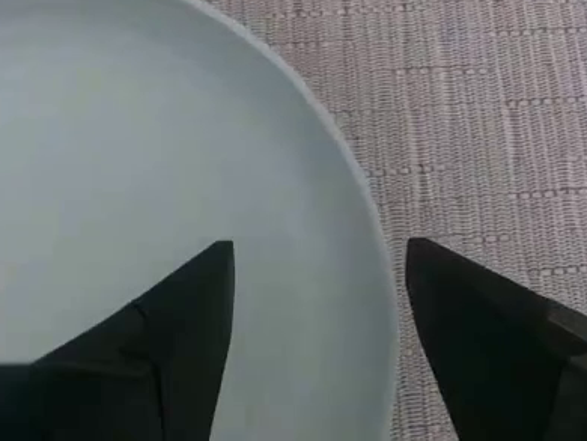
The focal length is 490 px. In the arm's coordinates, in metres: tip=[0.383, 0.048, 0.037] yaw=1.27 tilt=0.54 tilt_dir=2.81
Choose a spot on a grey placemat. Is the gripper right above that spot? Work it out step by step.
Grey placemat: pixel (541, 95)
Going straight down, the gripper lands at: (306, 257)
Offset right in the picture ≈ 0.080 m
Offset up in the picture ≈ 0.053 m
Picture right, in the arm's axes = (cos(yaw), sin(yaw)) = (cos(1.27), sin(1.27)) = (0.296, 0.955)
Picture up, in the arm's axes = (-sin(yaw), cos(yaw)) = (-0.955, 0.296)
Move = offset right * picture right + offset up * picture up = 0.080 * (0.296, 0.955) + 0.053 * (-0.955, 0.296) = (-0.027, 0.092) m
Target = tip + move = (0.383, 0.048) + (-0.027, 0.092) = (0.356, 0.140) m
Length of the move = sqrt((-0.027)^2 + 0.092^2) = 0.096 m
Lined up (within 0.02 m)? 0.096 >= 0.02, so no
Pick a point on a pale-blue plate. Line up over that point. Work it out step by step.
Pale-blue plate: pixel (14, 170)
Going straight down, the gripper lands at: (306, 257)
Offset right in the picture ≈ -0.087 m
Offset up in the picture ≈ 0.025 m
Picture right, in the arm's axes = (cos(yaw), sin(yaw)) = (cos(1.27), sin(1.27)) = (0.296, 0.955)
Picture up, in the arm's axes = (-sin(yaw), cos(yaw)) = (-0.955, 0.296)
Move = offset right * picture right + offset up * picture up = -0.087 * (0.296, 0.955) + 0.025 * (-0.955, 0.296) = (-0.050, -0.076) m
Target = tip + move = (0.383, 0.048) + (-0.050, -0.076) = (0.333, -0.028) m
Length of the move = sqrt((-0.050)^2 + (-0.076)^2) = 0.091 m
Lined up to begin with (within 0.02 m)? 0.091 >= 0.02, so no
